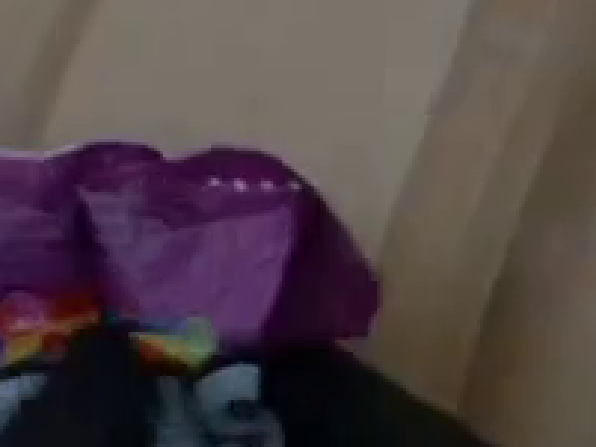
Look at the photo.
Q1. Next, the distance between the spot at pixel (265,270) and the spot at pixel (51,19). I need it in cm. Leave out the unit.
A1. 4.2

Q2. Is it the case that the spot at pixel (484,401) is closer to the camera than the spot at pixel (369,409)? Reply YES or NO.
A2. NO.

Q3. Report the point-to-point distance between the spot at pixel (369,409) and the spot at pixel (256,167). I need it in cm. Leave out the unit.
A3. 2.7

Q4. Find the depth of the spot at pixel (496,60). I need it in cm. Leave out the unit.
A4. 11.4

